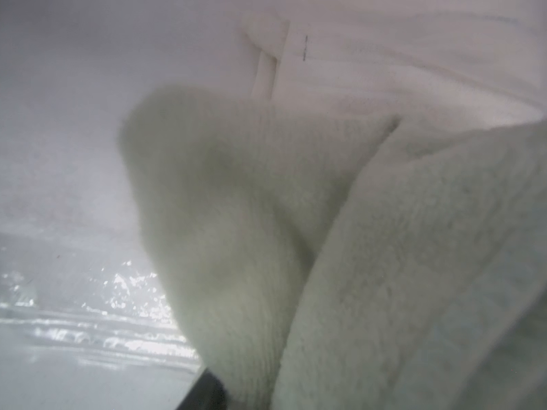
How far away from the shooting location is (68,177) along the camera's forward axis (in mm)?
138

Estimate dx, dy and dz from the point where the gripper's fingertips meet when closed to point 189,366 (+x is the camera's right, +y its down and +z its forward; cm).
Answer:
(-5.5, 3.9, 4.3)

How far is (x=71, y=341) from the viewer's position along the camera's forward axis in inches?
5.16

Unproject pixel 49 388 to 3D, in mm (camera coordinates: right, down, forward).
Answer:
(-129, 98, 128)

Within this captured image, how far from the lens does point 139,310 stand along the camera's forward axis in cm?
13.6

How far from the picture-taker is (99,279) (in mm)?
134

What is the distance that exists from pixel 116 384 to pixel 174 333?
1.61 inches

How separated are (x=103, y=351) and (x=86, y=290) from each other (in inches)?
1.37

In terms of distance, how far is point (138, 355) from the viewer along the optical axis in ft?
0.439

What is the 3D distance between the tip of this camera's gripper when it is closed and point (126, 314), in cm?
10.1

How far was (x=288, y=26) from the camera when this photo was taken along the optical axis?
15.3 cm

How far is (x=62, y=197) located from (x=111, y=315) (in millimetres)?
72

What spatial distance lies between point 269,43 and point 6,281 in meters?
0.208

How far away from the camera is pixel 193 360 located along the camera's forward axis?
138 mm

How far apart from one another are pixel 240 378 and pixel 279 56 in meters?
0.163

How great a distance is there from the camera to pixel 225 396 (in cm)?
7.0

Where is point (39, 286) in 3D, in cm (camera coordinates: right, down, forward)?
(-13.7, 4.4, 13.2)

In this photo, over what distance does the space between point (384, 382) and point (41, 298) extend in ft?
0.591

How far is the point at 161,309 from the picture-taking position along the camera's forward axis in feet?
0.453

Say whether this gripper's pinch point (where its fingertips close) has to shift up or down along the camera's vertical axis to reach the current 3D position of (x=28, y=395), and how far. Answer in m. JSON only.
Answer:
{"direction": "down", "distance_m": 0.049}

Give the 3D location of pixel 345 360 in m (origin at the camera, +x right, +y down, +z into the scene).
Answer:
(0.024, 0.048, 0.075)
